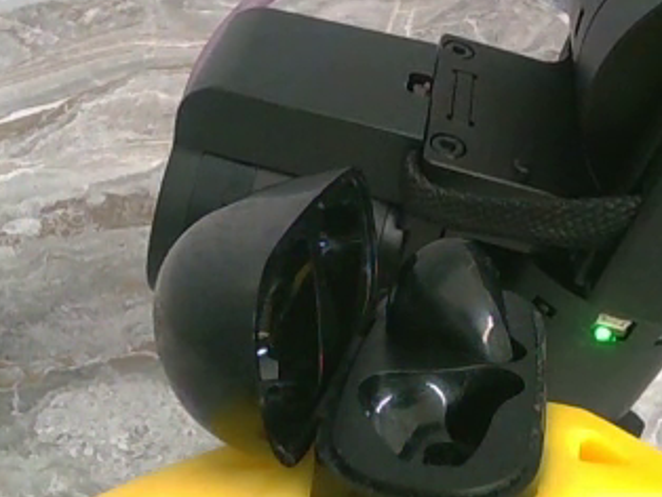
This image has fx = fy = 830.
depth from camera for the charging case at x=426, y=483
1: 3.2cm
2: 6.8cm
2

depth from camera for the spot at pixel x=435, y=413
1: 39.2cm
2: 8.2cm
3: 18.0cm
2

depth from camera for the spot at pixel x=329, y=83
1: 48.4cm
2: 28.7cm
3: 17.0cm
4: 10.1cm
3

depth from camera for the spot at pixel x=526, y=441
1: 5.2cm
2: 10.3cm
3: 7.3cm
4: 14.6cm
3

